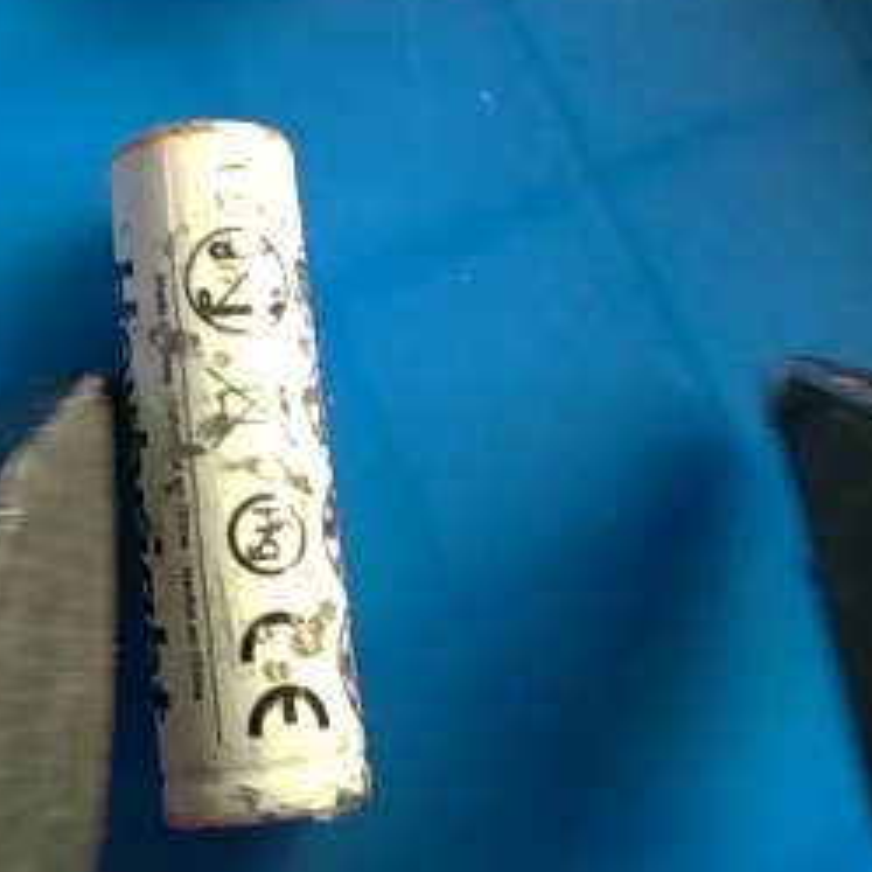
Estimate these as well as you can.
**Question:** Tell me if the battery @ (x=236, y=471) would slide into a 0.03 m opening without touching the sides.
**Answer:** Yes

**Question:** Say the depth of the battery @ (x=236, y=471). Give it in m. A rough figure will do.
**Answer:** 0.10 m

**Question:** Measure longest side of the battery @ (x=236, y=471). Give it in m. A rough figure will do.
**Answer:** 0.05 m

